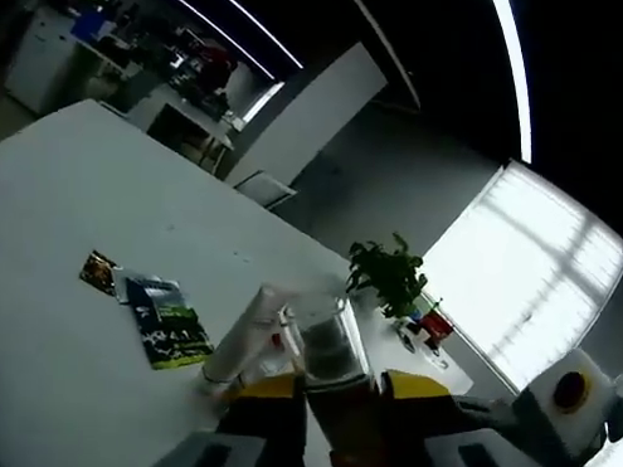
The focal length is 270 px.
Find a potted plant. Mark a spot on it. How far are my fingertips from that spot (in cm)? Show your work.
Where the fingertips would meet: pixel (340, 354), depth ≈ 12.4 cm
Potted plant: pixel (383, 271), depth ≈ 107.3 cm
Ahead = object depth - fingertip depth = 107.3 - 12.4 = 94.9 cm
Right of the fingertips ≈ 15.7 cm
Down from the fingertips ≈ 2.7 cm
Straight-line distance = sqrt(ahead^2 + right^2 + down^2) = sqrt(94.9^2 + 15.7^2 + 2.7^2) = 96.2 cm
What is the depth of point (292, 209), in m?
3.84
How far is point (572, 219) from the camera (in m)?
1.93
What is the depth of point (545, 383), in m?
0.12
